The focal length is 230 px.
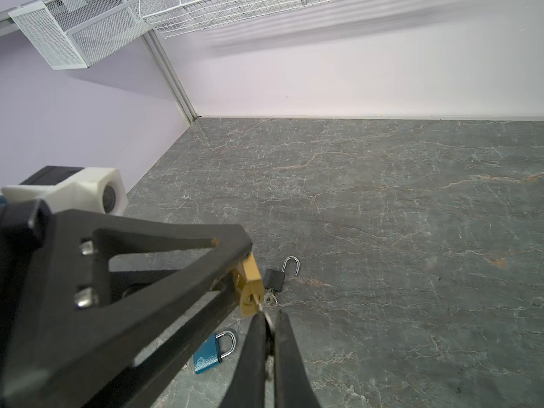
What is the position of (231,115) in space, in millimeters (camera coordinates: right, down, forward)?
(-139, -288, 777)

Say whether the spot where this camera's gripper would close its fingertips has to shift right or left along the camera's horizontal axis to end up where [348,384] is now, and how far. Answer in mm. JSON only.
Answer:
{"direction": "right", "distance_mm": 92}

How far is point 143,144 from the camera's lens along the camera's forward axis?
71.0cm

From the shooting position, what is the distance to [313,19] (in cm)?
49.8

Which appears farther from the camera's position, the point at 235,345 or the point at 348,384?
the point at 235,345

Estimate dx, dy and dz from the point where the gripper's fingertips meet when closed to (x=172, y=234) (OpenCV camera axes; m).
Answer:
(-0.043, -0.035, 0.009)

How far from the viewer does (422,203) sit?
0.391 meters

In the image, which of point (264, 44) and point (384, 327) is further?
point (264, 44)

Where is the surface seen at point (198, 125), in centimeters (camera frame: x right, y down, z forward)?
(-25.4, -25.4, 78.0)

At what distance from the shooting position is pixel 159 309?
76mm

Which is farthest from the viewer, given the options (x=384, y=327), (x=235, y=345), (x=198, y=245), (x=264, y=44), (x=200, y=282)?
(x=264, y=44)

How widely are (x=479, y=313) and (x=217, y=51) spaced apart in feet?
2.504

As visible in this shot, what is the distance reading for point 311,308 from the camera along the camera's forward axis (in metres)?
0.337

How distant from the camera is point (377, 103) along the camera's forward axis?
1.829 ft

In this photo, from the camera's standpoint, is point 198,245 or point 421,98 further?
point 421,98

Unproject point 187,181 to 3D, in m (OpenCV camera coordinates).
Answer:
(-0.224, -0.058, 0.604)

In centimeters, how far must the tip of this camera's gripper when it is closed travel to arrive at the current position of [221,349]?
28.9

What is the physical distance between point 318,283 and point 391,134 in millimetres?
357

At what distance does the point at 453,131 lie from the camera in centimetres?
46.8

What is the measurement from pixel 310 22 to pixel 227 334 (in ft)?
1.979

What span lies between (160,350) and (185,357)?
0.012m

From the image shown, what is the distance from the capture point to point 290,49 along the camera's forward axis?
22.00 inches

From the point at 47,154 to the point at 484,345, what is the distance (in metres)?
0.840

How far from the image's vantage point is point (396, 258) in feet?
1.141

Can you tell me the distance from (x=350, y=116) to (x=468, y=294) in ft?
1.417

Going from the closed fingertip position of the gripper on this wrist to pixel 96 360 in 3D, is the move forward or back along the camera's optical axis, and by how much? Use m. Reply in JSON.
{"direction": "back", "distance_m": 0.033}

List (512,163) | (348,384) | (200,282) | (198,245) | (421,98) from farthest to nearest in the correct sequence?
(421,98) → (512,163) → (348,384) → (198,245) → (200,282)
